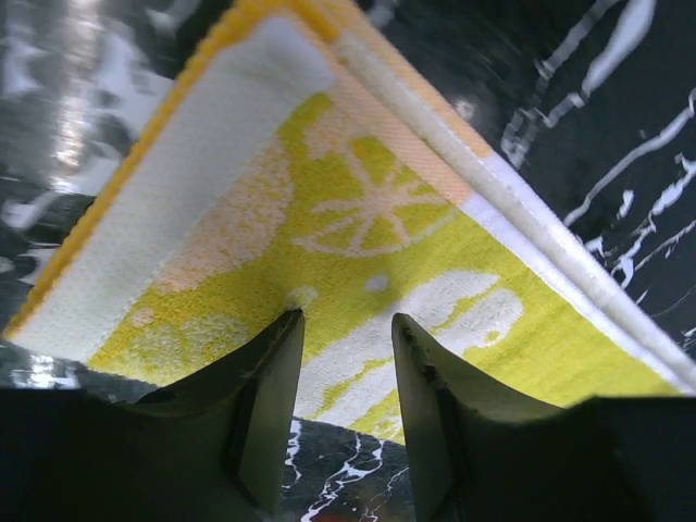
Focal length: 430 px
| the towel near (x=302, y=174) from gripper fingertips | 2 inches. |
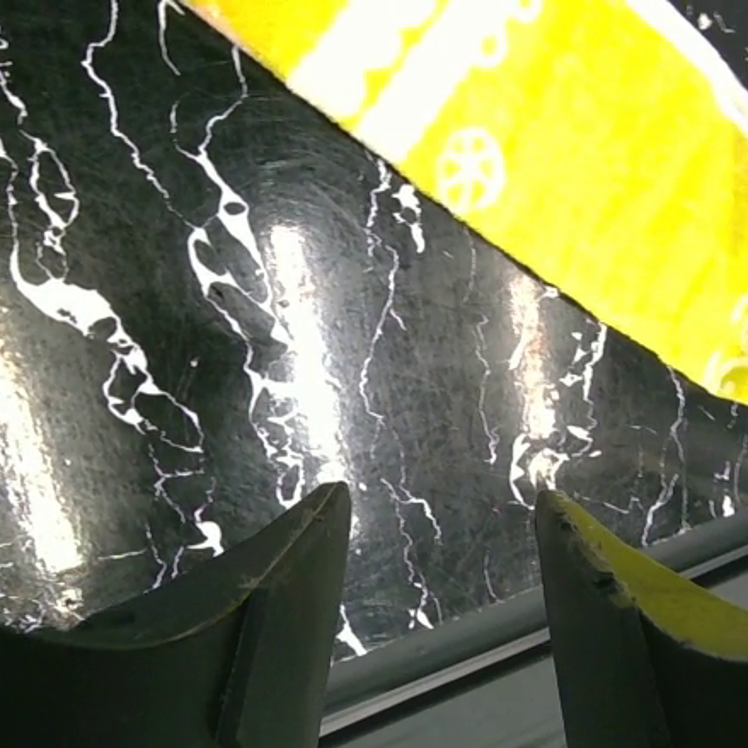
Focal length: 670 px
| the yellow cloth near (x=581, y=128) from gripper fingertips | 8 inches. |
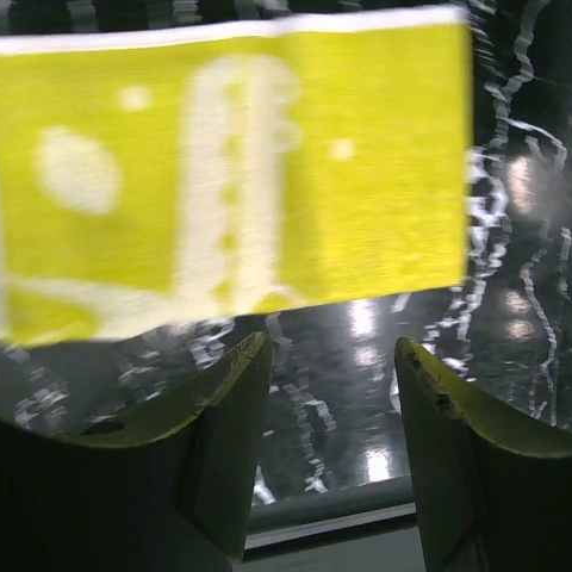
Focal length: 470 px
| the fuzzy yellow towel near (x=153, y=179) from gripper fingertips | 5 inches. |
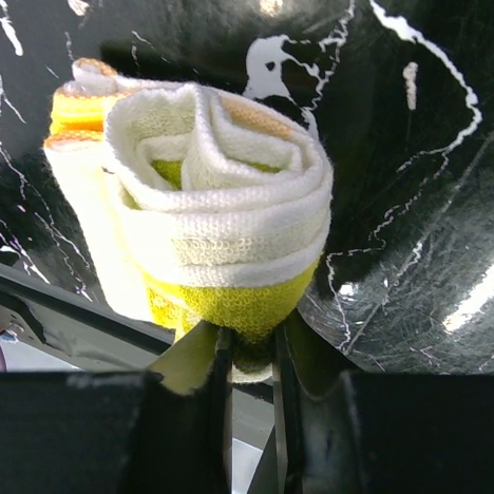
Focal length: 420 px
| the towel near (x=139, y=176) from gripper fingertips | 3 inches. |
